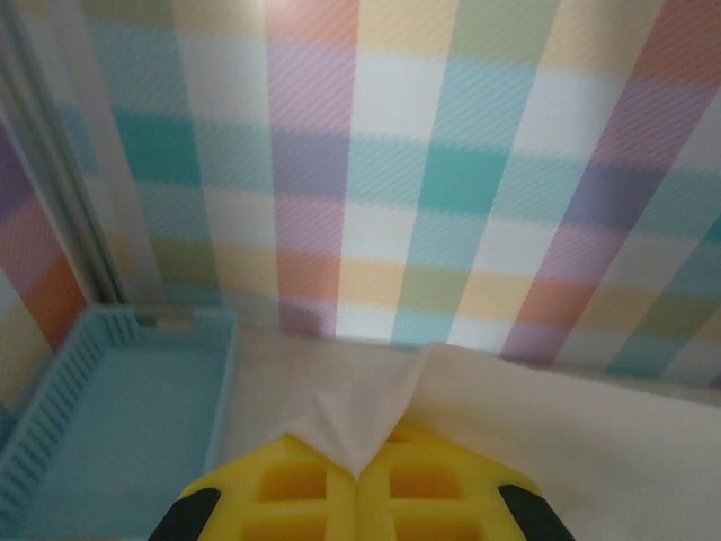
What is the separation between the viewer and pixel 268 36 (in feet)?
1.371

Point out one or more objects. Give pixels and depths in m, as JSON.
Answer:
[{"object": "blue basket", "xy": [103, 417], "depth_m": 0.562}]

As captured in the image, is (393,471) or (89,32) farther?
(89,32)

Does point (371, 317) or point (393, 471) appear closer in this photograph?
point (393, 471)

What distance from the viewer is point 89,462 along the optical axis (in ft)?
1.707

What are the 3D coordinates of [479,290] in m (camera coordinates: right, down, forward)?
(0.174, 0.025, 0.613)

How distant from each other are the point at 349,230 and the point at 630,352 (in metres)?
0.477

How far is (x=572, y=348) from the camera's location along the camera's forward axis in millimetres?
678

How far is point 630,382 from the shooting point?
690mm

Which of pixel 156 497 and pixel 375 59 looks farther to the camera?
pixel 156 497

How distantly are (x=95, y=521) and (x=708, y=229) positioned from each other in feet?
2.544

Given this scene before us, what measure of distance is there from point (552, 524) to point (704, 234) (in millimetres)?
621

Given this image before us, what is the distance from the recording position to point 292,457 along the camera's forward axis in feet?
0.237

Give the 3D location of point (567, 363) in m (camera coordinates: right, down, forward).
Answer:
(0.340, 0.146, 0.701)

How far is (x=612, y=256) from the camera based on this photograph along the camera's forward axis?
1.834 ft

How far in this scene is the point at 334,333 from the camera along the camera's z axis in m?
0.696

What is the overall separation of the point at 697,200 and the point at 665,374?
0.337 metres

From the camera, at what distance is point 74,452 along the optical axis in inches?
20.78
